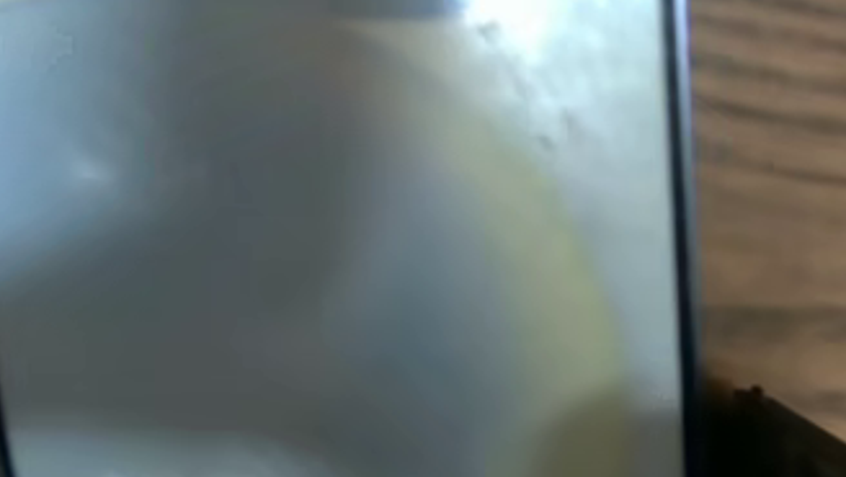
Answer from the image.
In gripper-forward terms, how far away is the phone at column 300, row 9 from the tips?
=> About 1.3 centimetres along the axis.
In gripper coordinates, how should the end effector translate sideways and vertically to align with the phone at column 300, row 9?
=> You'd move 0.1 centimetres to the left and 4.7 centimetres up.
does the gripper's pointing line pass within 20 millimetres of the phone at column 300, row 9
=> no
